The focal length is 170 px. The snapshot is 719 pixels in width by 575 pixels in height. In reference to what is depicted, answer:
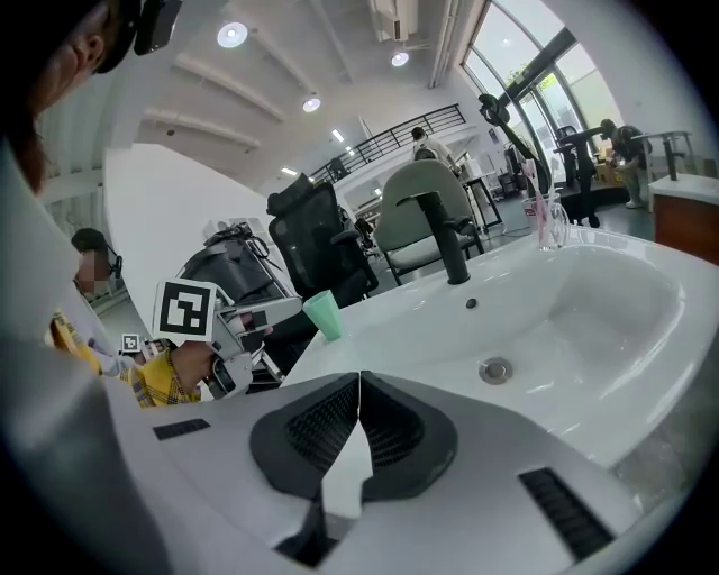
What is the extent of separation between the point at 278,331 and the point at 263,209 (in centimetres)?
348.8

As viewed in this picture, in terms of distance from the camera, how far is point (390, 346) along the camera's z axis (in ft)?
0.987

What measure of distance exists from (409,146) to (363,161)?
147.7 centimetres

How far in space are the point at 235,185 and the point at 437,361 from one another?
4.100 metres

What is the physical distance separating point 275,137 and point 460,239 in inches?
238.27

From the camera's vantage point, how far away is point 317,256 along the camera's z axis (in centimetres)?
96.3

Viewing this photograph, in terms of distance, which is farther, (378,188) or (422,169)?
(378,188)

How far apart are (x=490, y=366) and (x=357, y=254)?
1.948 ft

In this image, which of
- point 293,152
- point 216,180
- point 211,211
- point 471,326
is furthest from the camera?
point 293,152

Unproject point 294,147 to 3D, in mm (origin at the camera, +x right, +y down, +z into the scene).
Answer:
(-2037, -4308, 4166)

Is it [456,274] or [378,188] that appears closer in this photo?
[456,274]

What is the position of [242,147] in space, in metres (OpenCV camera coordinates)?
(-3.587, -4.220, 3.618)

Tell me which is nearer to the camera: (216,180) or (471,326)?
(471,326)

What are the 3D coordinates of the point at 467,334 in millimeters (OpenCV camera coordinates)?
(195, 86, 275)

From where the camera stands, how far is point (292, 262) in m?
1.017

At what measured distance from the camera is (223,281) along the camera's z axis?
0.831 m

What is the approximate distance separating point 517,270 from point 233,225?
1.517 m

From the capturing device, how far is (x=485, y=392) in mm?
208

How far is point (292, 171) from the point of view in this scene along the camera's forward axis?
466.3 centimetres

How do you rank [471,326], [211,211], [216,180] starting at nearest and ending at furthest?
1. [471,326]
2. [211,211]
3. [216,180]

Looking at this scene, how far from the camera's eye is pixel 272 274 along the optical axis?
1.136 meters

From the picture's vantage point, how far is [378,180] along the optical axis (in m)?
4.651

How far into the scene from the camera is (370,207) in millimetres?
4867
